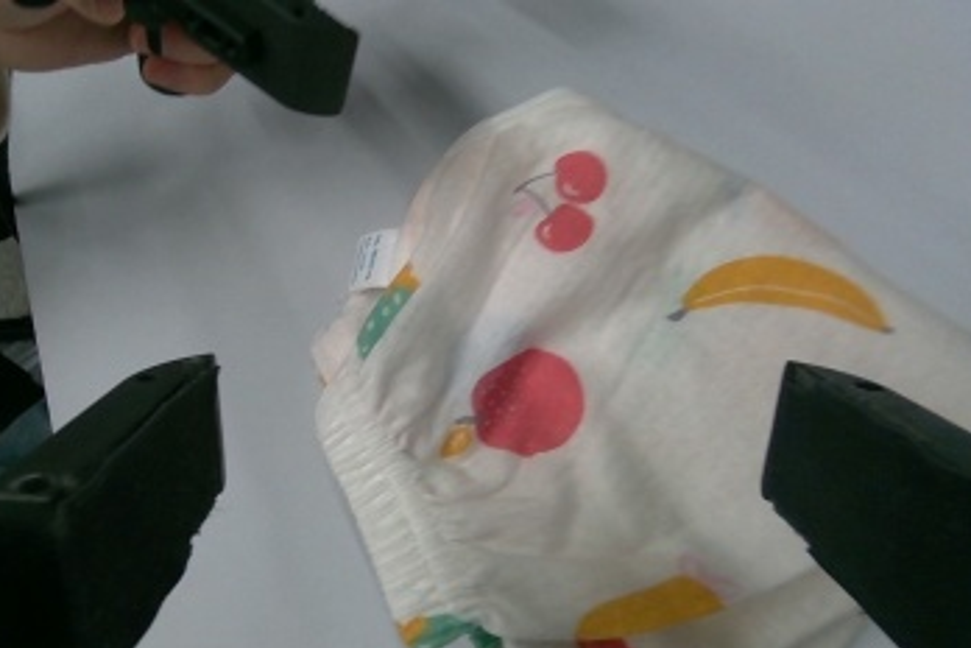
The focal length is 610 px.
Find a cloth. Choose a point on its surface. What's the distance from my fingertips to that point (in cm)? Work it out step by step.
Where the fingertips would meet: pixel (479, 381), depth ≈ 11.2 cm
Cloth: pixel (553, 372), depth ≈ 15.6 cm
Forward = object depth − fingertip depth = 15.6 − 11.2 = 4.4 cm
Right of the fingertips ≈ 2.3 cm
Down from the fingertips ≈ 0.1 cm
Straight-line distance = √(forward² + right² + down²) = √(4.4² + 2.3² + 0.1²) = 5.0 cm
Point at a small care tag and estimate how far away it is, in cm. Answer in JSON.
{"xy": [364, 272], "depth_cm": 21.4}
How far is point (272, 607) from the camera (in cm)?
18.1
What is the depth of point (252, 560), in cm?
19.0
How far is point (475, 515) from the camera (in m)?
0.143
